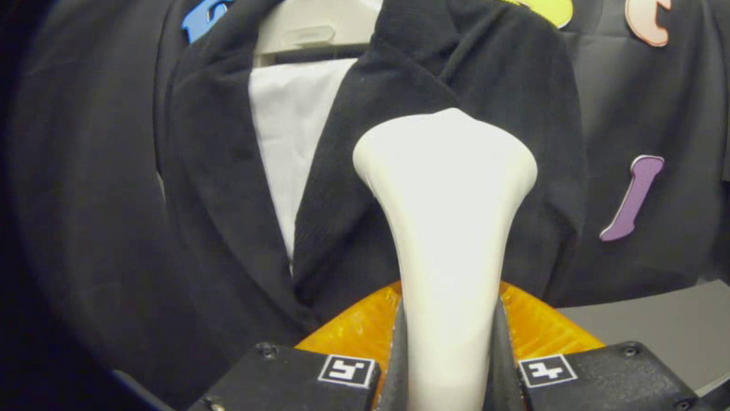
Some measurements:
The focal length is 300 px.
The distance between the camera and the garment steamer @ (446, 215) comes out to 12.2 cm.
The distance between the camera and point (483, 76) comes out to 17.4 cm.
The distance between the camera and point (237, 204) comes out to 22.6 cm.
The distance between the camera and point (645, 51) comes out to 37.1 cm.
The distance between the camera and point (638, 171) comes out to 51.0 cm.
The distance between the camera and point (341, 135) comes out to 19.5 cm.
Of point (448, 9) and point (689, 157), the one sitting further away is point (689, 157).
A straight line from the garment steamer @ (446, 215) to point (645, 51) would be 79.1 cm long.
